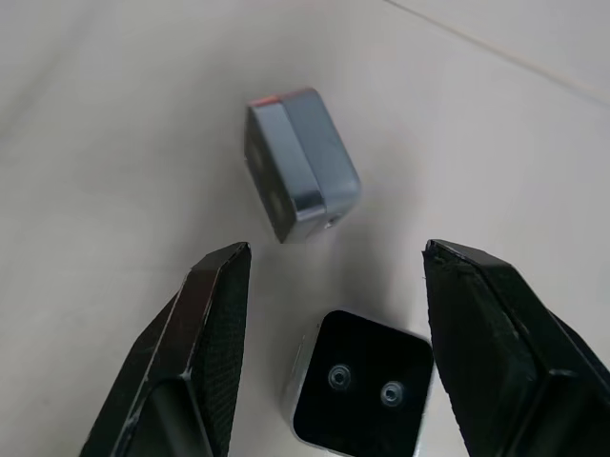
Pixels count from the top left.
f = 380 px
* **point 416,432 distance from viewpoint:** 11 centimetres
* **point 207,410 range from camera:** 6 centimetres
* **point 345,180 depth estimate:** 13 centimetres
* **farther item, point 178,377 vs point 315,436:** Point 315,436
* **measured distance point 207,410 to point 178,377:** 1 centimetre
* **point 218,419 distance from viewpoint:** 7 centimetres
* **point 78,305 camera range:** 13 centimetres
